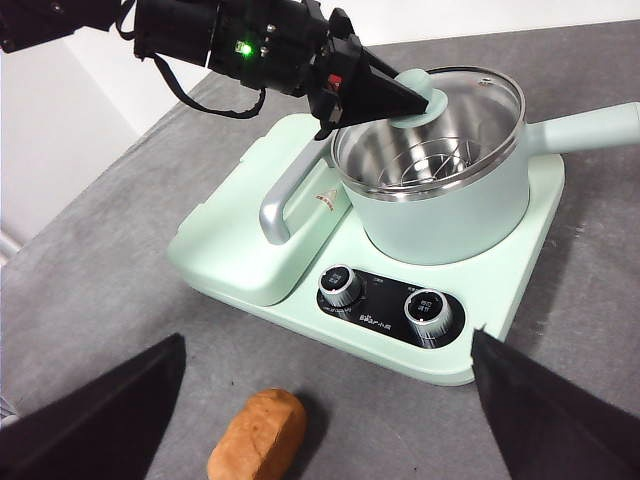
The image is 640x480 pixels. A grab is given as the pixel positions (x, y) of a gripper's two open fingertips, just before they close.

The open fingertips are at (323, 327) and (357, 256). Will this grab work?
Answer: No

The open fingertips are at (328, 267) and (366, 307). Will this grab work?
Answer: Yes

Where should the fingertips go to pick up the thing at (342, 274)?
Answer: [[313, 274], [373, 308]]

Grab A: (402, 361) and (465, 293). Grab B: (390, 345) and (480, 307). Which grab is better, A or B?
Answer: B

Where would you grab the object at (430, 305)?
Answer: [[397, 329], [464, 305]]

